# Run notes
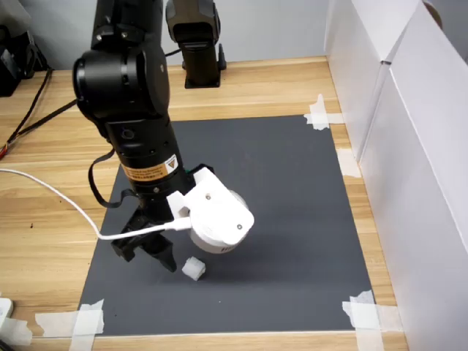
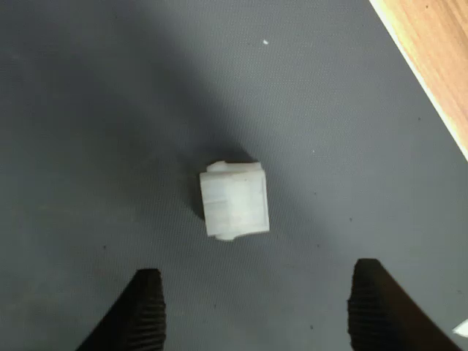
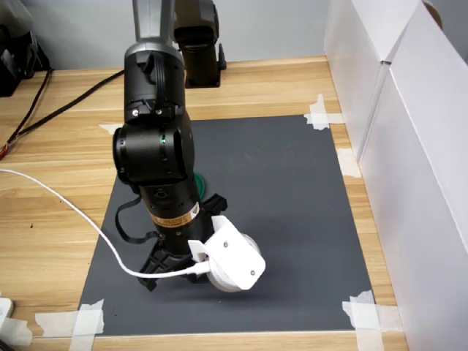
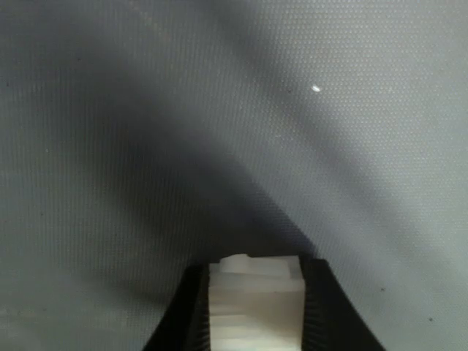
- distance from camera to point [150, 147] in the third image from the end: 16.2cm
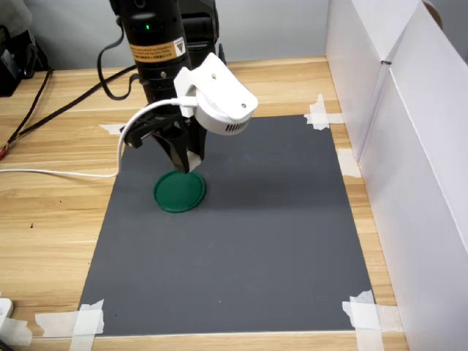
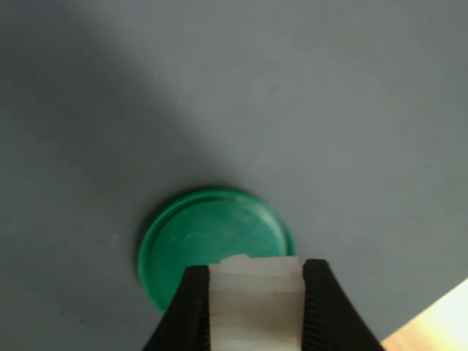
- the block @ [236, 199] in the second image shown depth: 16.3cm
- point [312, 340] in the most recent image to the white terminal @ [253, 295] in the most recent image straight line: 1.9cm
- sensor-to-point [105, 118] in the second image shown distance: 15.7cm
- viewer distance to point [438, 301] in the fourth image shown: 12.5cm
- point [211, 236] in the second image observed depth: 17.7cm
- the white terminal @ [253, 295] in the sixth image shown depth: 11.1cm
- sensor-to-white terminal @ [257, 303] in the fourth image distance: 10.8cm
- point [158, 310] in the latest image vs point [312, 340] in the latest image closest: point [312, 340] in the latest image
